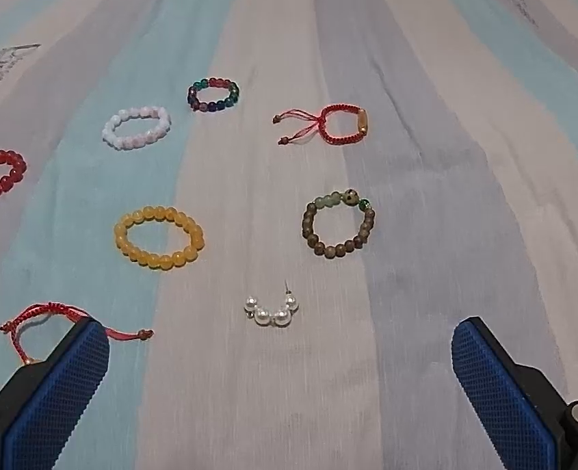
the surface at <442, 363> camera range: 25.3 centimetres
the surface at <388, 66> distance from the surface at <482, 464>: 46.1 centimetres
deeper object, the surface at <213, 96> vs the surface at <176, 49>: the surface at <176, 49>
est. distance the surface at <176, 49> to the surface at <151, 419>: 48.2 centimetres
